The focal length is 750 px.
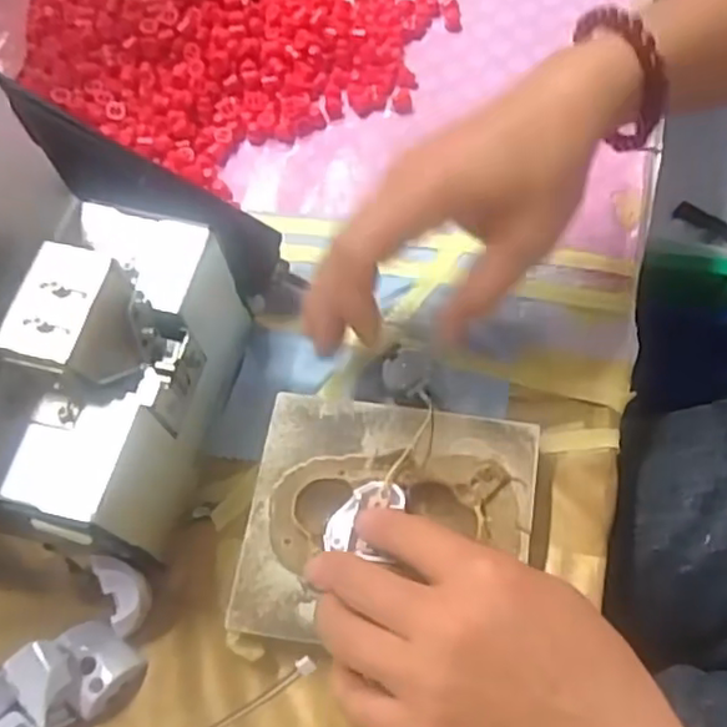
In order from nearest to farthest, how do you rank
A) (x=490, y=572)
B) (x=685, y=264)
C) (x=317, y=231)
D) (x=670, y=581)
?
(x=490, y=572), (x=670, y=581), (x=317, y=231), (x=685, y=264)

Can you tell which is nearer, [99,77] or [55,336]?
[55,336]

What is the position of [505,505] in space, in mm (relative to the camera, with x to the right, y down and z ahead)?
(59, 60, 299)

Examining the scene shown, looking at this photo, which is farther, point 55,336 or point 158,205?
point 158,205

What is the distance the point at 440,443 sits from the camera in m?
0.314

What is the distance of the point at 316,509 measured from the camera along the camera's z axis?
30.4 centimetres

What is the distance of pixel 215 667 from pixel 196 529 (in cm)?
5.9

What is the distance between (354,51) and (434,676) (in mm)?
348

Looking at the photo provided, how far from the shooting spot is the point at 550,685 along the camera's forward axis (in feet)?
0.699

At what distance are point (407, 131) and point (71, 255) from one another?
21.2 centimetres

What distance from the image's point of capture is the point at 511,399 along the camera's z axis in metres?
0.344

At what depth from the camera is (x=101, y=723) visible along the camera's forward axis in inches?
11.93

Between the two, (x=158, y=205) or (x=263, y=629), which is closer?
(x=263, y=629)

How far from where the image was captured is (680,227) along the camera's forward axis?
0.736 metres

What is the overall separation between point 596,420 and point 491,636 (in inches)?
5.85

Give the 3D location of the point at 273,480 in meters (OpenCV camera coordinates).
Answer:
(-0.036, 0.051, 0.315)

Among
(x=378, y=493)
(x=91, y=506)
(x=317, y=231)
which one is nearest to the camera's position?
(x=91, y=506)

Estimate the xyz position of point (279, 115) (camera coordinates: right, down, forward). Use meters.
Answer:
(-0.042, -0.131, 0.436)

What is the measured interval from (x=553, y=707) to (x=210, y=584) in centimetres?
16.3

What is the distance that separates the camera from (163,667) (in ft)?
1.011

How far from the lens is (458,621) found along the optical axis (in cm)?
22.2

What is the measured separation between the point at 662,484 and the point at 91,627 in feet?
0.897

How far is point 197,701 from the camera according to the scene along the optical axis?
11.81 inches
